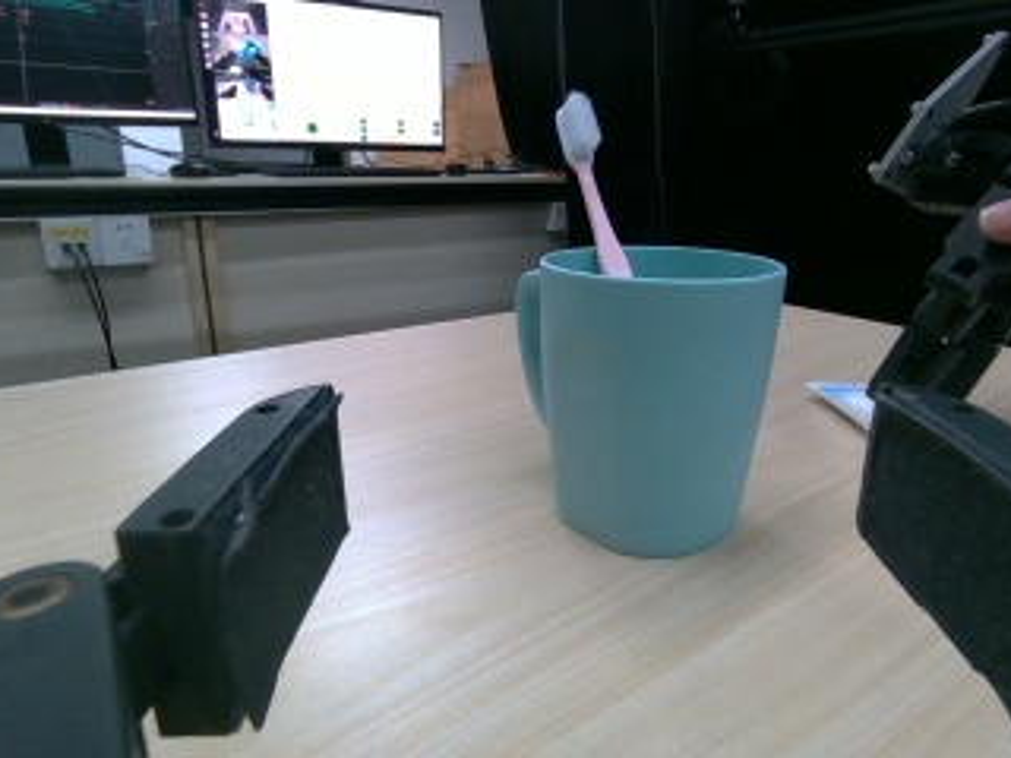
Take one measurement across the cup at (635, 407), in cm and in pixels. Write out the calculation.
Actual size ~ 12.3 cm
Edges: (618, 549), (655, 249)
Apparent size = sqrt((655 - 618)**2 + (549 - 249)**2) = 302 px
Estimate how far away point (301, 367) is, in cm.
46.1
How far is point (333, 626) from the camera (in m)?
0.21
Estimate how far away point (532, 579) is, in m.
0.23
